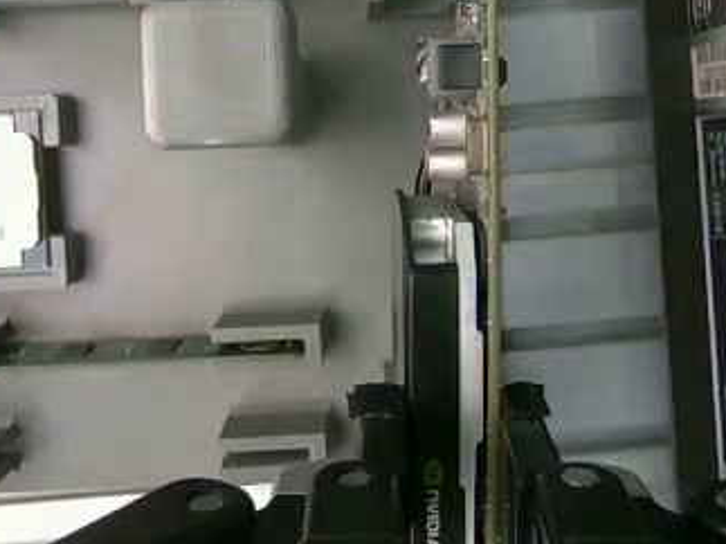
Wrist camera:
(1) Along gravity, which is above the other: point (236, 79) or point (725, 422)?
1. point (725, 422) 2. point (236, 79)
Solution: 2.
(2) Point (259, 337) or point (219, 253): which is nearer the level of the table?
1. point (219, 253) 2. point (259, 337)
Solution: 1.
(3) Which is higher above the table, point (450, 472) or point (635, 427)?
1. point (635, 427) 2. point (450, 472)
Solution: 2.
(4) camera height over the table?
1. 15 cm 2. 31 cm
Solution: 2.
